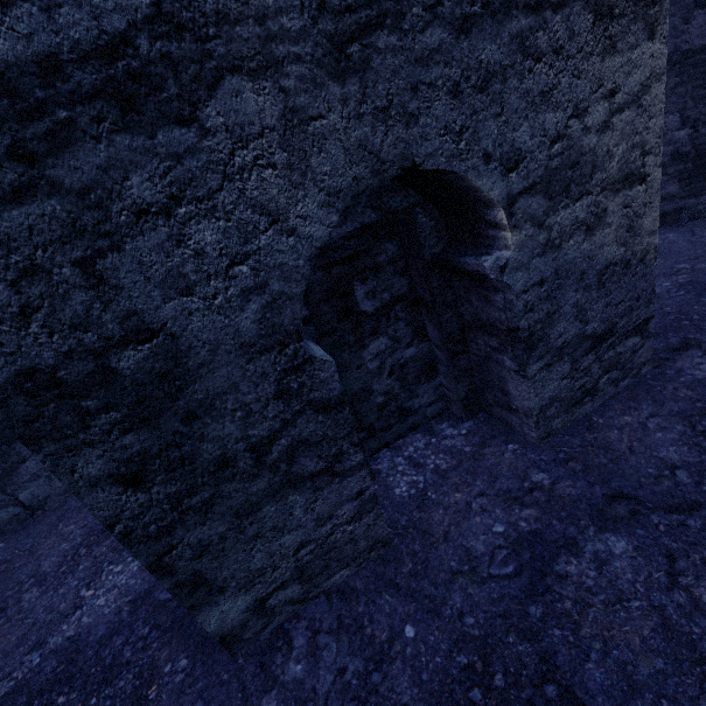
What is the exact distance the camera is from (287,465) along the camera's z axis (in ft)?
5.92

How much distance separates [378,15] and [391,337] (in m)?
1.79

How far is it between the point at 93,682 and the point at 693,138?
746cm

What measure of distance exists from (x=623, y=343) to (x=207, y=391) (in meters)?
2.75

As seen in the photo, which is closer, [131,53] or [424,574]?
[131,53]

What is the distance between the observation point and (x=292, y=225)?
1.46 m

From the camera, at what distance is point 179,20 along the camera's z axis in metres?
1.13

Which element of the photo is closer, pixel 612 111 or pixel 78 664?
pixel 612 111

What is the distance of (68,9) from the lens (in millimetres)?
1025

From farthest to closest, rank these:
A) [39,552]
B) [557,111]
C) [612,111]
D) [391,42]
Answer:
[39,552]
[612,111]
[557,111]
[391,42]

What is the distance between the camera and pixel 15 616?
275 cm

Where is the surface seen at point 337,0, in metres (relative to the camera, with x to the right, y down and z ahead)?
(-0.05, -1.21, 1.28)

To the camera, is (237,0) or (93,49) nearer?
(93,49)

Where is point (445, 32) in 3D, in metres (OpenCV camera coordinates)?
(0.36, -1.26, 1.46)

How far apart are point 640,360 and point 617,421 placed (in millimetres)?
567

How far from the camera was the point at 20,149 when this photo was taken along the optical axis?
1.07 m

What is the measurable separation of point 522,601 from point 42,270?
2.46 meters

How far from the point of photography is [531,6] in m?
1.58

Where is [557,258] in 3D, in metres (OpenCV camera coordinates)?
(1.15, -0.53, 2.11)

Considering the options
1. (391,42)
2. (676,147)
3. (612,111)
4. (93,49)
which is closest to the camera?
(93,49)

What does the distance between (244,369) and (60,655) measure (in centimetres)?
247

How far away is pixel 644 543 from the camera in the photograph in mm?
1914

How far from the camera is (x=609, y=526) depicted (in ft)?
6.66
